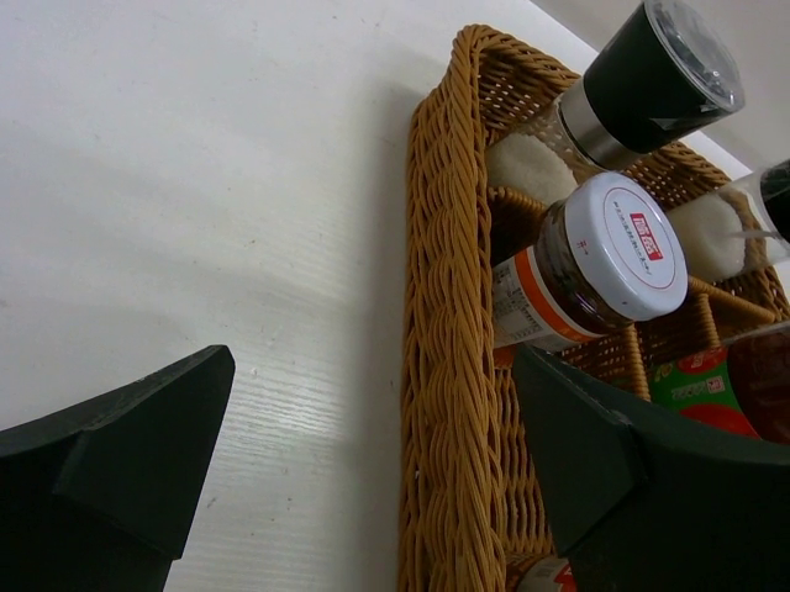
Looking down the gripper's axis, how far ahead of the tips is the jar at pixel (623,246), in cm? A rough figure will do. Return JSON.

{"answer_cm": 5}

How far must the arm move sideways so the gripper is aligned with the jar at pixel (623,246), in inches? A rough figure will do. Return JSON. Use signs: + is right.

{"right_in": 4}

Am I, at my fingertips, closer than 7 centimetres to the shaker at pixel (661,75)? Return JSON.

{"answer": false}

